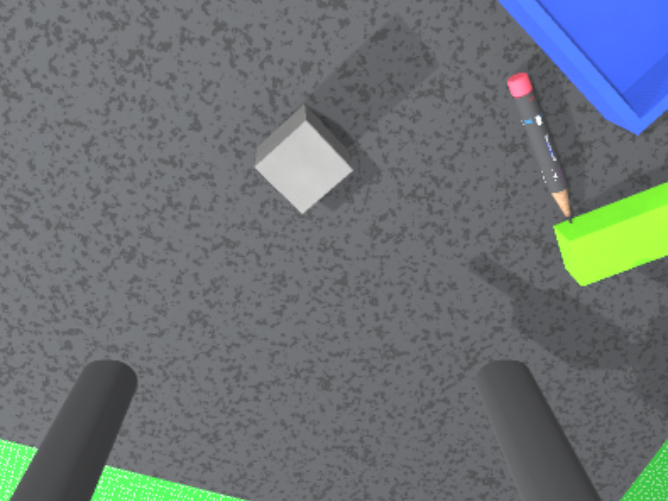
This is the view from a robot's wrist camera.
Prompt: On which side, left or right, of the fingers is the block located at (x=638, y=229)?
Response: Confirmed: right.

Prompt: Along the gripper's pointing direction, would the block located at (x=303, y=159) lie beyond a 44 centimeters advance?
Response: no

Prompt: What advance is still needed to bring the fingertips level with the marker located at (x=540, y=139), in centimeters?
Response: About 29.0 centimeters, forward only.

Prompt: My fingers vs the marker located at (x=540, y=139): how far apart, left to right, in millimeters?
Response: Best guess: 166 millimeters right.

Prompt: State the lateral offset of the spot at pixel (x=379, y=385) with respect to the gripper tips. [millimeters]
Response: It's 62 millimeters right.

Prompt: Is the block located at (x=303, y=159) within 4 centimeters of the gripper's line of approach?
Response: yes

